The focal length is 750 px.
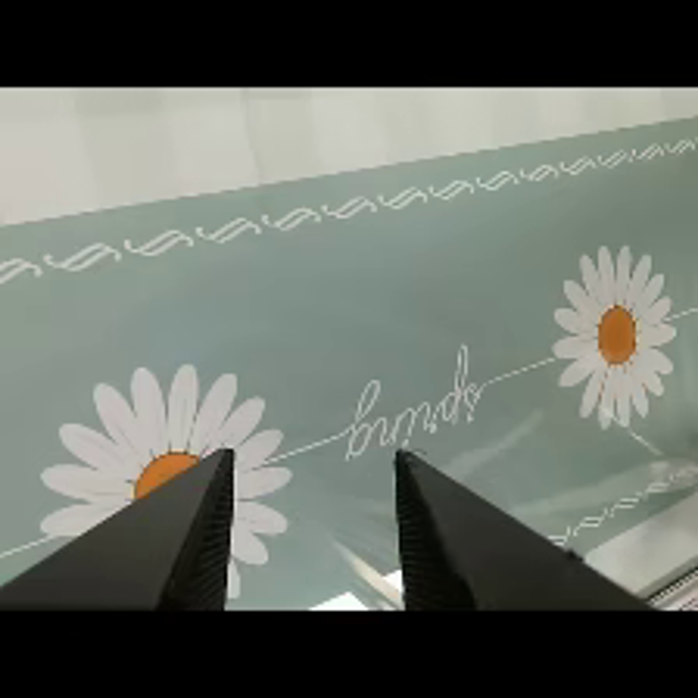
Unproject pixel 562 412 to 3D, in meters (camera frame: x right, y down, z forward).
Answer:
(0.147, 0.032, 0.466)

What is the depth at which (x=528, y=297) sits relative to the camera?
1.470 feet

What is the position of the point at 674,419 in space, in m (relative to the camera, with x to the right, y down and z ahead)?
(0.244, 0.041, 0.523)

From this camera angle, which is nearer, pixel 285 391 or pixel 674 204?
pixel 285 391

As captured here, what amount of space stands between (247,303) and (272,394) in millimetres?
46

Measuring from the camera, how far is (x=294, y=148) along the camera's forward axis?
36.7cm

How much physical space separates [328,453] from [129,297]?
12.7 centimetres

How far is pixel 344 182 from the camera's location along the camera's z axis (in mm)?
382

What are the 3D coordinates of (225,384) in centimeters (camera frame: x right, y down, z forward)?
(-4.7, 1.1, 35.2)

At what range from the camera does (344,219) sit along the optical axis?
0.38 m

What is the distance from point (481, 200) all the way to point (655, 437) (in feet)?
0.71

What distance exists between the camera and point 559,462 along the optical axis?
466 millimetres

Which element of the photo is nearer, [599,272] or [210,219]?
[210,219]

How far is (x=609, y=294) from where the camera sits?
0.48 meters

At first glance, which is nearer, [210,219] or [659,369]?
[210,219]

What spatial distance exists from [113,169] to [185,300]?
0.06m

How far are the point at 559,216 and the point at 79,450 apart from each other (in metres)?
0.31

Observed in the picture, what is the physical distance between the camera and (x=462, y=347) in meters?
0.42

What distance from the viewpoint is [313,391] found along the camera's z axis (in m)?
0.38

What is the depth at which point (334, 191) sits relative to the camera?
379mm

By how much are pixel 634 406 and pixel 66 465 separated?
1.197 feet
